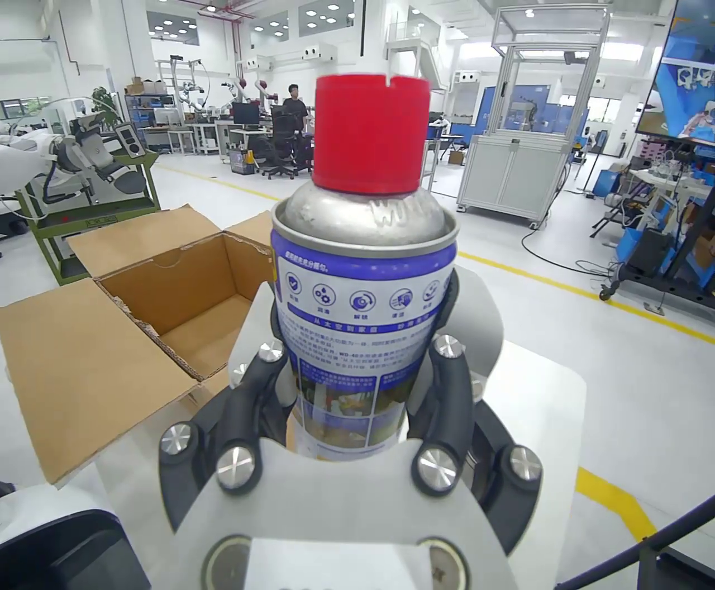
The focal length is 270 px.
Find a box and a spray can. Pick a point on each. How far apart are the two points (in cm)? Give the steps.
Box: pixel (98, 353), depth ~ 25.6 cm
Spray can: pixel (366, 246), depth ~ 6.5 cm
Gap in the image plane ~ 27.1 cm
Depth gap = 25.6 - 6.5 = 19.1 cm
Total distance = sqrt(gap in the image plane**2 + depth gap**2) = sqrt(27.1**2 + 19.1**2) = 33.2 cm
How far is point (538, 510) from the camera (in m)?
0.28
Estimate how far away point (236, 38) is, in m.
6.18
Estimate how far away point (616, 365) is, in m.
1.29
